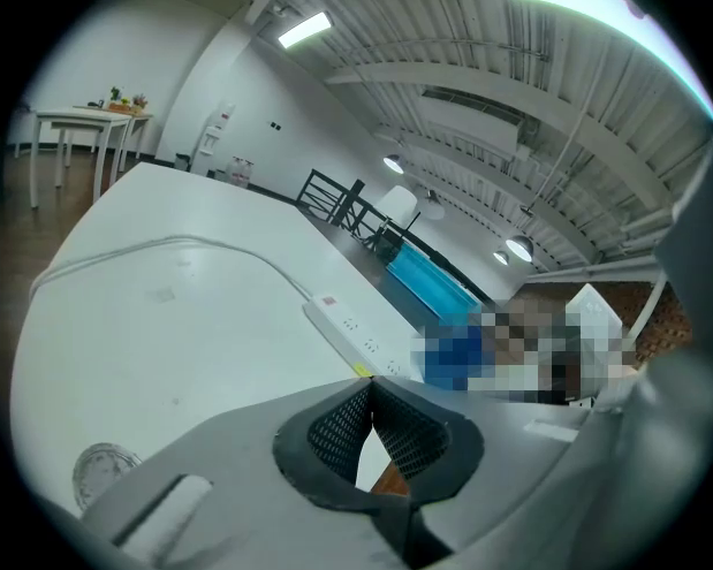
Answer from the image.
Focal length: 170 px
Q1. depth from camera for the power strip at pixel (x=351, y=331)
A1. It's roughly 9.1 in from the lens.

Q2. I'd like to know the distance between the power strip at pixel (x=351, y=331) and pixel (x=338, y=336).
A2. roughly 0.9 in

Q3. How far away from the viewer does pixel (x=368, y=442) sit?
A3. Somewhere near 5.5 in.

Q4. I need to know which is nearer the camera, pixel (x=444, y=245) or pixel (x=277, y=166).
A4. Pixel (x=277, y=166), by the look of it.

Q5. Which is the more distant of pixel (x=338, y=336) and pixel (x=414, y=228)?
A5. Pixel (x=414, y=228) is deeper.

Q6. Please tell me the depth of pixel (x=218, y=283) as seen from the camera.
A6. The depth is 7.5 in.

